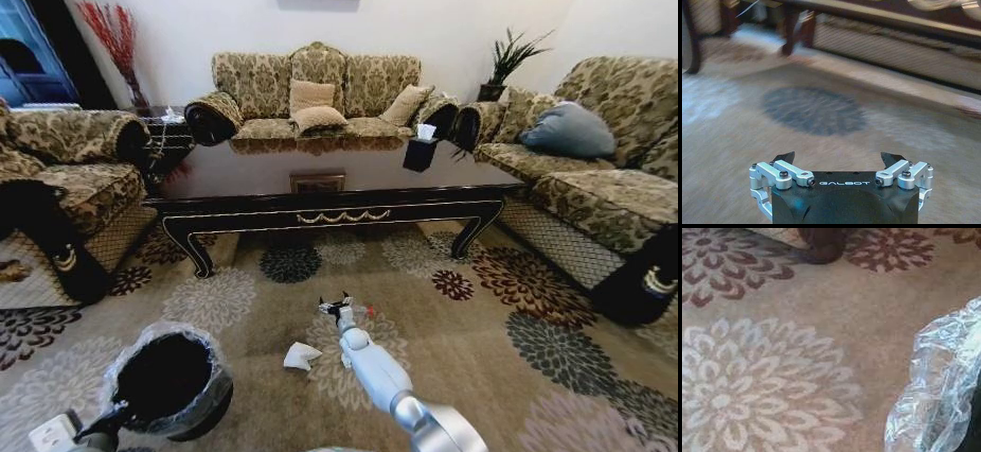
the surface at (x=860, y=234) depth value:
116 cm
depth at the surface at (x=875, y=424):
67 cm
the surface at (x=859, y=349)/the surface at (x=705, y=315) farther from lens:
The surface at (x=705, y=315)
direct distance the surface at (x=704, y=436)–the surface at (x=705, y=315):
32 cm
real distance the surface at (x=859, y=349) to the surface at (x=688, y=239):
62 cm
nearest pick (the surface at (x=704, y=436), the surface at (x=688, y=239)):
The surface at (x=704, y=436)
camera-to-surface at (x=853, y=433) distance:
66 cm
